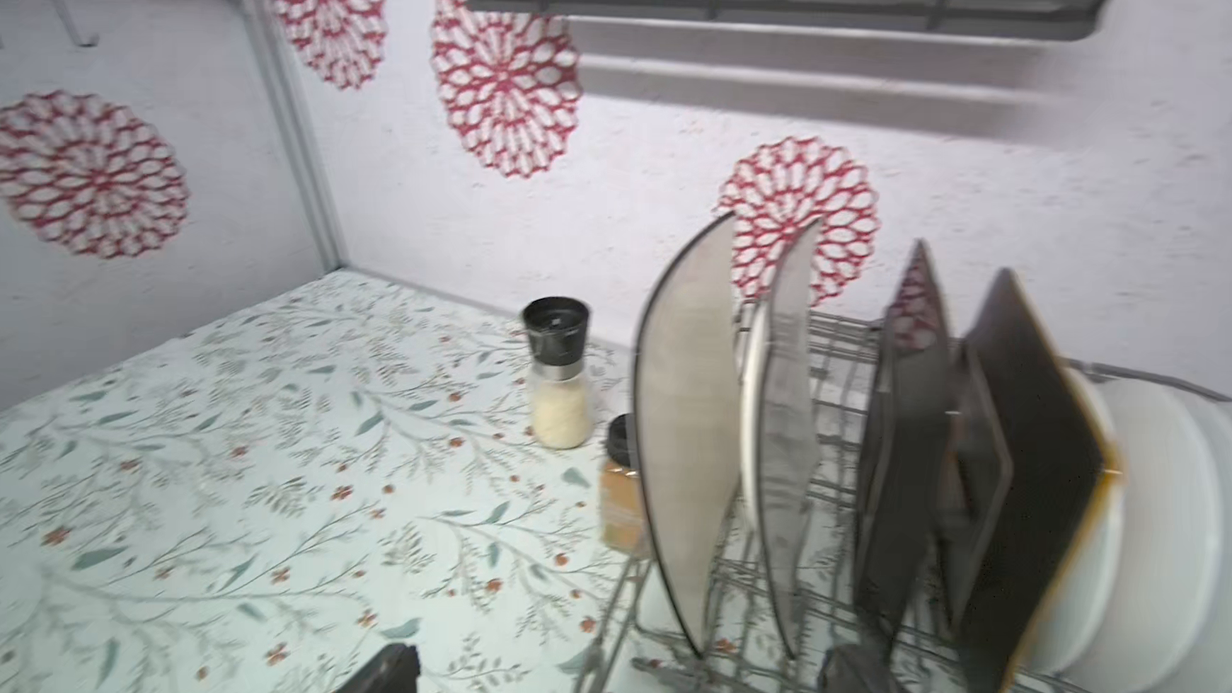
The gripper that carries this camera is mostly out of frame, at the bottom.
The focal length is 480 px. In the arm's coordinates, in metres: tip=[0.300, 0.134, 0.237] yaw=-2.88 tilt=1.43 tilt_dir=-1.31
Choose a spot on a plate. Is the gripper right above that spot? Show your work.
Plate: at (1155, 616)
Going straight down, the gripper lands: below the picture
Gap right in the picture ≈ 0.264 m
Gap up in the picture ≈ 0.085 m
Picture right, in the arm's axes = (cos(yaw), sin(yaw)) = (cos(-2.88), sin(-2.88)) = (-0.966, -0.259)
Picture up, in the arm's axes = (-sin(yaw), cos(yaw)) = (0.259, -0.966)
Move = gap right · picture right + gap up · picture up = 0.264 · (-0.966, -0.259) + 0.085 · (0.259, -0.966) = (-0.233, -0.150) m
Target = tip + move = (0.300, 0.134) + (-0.233, -0.150) = (0.067, -0.016) m
Length of the move = √((-0.233)² + (-0.150)²) = 0.277 m
Lined up (within 0.02 m)? 0.277 ≥ 0.02, so no
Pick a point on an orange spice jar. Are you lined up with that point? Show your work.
Orange spice jar: at (623, 507)
Going straight down, the gripper lands: below the picture
Gap right in the picture ≈ 0.004 m
Gap up in the picture ≈ 0.198 m
Picture right, in the arm's axes = (cos(yaw), sin(yaw)) = (cos(-2.88), sin(-2.88)) = (-0.966, -0.259)
Picture up, in the arm's axes = (-sin(yaw), cos(yaw)) = (0.259, -0.966)
Move = gap right · picture right + gap up · picture up = 0.004 · (-0.966, -0.259) + 0.198 · (0.259, -0.966) = (0.047, -0.192) m
Target = tip + move = (0.300, 0.134) + (0.047, -0.192) = (0.347, -0.058) m
Length of the move = √(0.047² + (-0.192)²) = 0.198 m
Lined up (within 0.02 m)? 0.198 ≥ 0.02, so no
